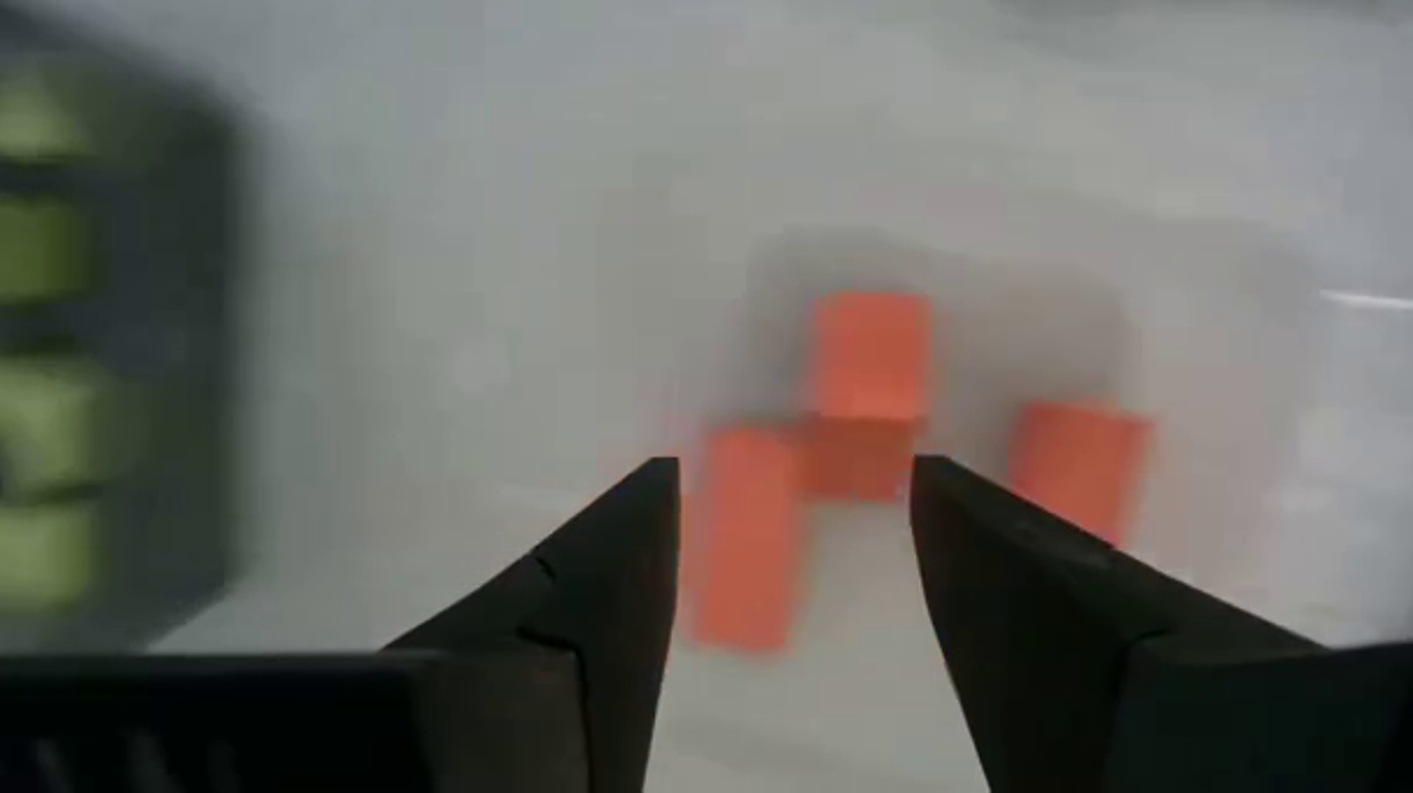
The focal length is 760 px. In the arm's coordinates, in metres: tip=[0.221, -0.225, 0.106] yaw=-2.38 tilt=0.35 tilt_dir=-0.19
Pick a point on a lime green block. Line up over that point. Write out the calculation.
Lime green block: at (50, 532)
Where the gripper would land: (853, 422)
Gap right in the picture ≈ -0.248 m
Gap up in the picture ≈ -0.041 m
Picture right, in the arm's axes = (cos(yaw), sin(yaw)) = (cos(-2.38), sin(-2.38)) = (-0.724, -0.690)
Picture up, in the arm's axes = (-sin(yaw), cos(yaw)) = (0.690, -0.724)
Move = gap right * picture right + gap up * picture up = -0.248 * (-0.724, -0.690) + (-0.041) * (0.690, -0.724) = (0.151, 0.201) m
New position = tip + move = (0.221, -0.225) + (0.151, 0.201) = (0.372, -0.024) m
Length of the move = sqrt(0.151^2 + 0.201^2) = 0.251 m
Lined up to begin with (within 0.02 m)? 0.251 >= 0.02, so no
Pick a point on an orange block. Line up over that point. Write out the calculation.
Orange block: at (749, 570)
Where the gripper would land: (853, 422)
Gap right in the picture ≈ -0.029 m
Gap up in the picture ≈ -0.043 m
Picture right, in the arm's axes = (cos(yaw), sin(yaw)) = (cos(-2.38), sin(-2.38)) = (-0.724, -0.690)
Picture up, in the arm's axes = (-sin(yaw), cos(yaw)) = (0.690, -0.724)
Move = gap right * picture right + gap up * picture up = -0.029 * (-0.724, -0.690) + (-0.043) * (0.690, -0.724) = (-0.009, 0.051) m
New position = tip + move = (0.221, -0.225) + (-0.009, 0.051) = (0.212, -0.174) m
Length of the move = sqrt((-0.009)^2 + 0.051^2) = 0.052 m
Lined up to begin with (within 0.02 m)? 0.052 >= 0.02, so no
